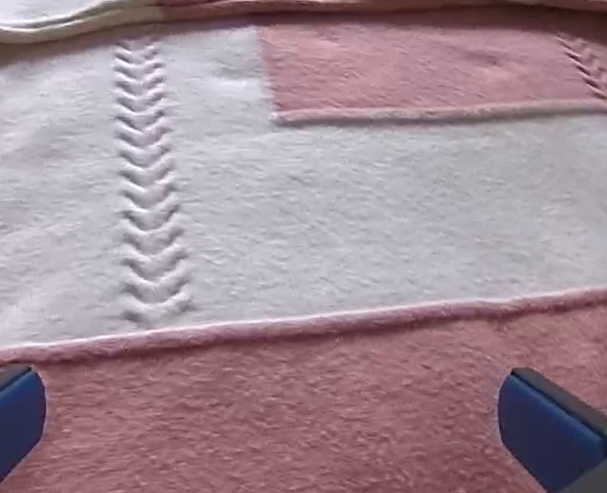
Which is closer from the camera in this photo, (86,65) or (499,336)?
(499,336)

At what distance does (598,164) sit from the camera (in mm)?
286

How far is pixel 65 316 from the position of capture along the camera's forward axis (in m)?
0.199

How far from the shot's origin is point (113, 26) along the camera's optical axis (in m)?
0.305

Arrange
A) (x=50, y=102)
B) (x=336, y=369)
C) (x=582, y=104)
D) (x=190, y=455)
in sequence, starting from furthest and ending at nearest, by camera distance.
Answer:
(x=582, y=104)
(x=50, y=102)
(x=336, y=369)
(x=190, y=455)

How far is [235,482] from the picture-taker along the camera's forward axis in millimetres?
174

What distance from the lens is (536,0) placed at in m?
0.361

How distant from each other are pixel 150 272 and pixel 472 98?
16.9 centimetres

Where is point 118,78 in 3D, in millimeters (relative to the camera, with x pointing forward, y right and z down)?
(280, -78, -70)

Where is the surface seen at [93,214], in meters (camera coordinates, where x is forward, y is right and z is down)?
(0.229, -0.071, -0.010)

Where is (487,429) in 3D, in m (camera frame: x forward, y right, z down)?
(0.193, 0.053, 0.053)

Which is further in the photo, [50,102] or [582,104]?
[582,104]

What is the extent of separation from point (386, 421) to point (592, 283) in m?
0.100

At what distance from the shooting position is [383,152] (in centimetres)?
27.0

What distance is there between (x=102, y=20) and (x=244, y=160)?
4.34 inches

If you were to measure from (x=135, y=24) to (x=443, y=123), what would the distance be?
14.9 centimetres

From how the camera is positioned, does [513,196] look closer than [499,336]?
No

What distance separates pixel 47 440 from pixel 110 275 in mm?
59

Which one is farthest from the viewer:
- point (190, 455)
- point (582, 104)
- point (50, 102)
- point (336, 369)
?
point (582, 104)

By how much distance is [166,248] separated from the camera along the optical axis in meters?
0.222

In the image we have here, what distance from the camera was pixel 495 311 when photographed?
0.733 feet

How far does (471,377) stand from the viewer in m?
0.204

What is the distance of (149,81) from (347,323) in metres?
0.137
